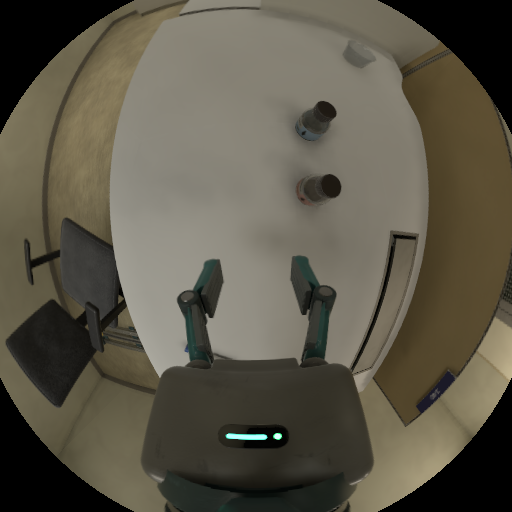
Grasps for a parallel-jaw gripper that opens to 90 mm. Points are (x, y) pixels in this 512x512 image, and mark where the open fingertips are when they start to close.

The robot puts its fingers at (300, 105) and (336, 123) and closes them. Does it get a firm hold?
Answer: Yes

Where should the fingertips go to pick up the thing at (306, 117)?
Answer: [[313, 145], [315, 99]]

